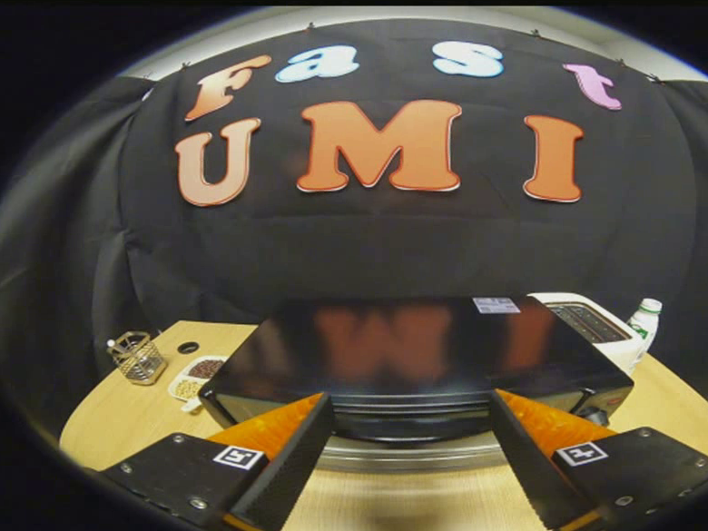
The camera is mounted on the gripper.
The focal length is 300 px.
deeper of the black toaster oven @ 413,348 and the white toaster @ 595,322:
the white toaster
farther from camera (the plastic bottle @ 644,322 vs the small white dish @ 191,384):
the small white dish
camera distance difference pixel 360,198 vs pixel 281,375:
54 centimetres
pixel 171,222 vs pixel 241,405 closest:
pixel 241,405
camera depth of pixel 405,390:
19 centimetres
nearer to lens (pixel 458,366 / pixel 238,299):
pixel 458,366
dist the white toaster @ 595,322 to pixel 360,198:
62 centimetres
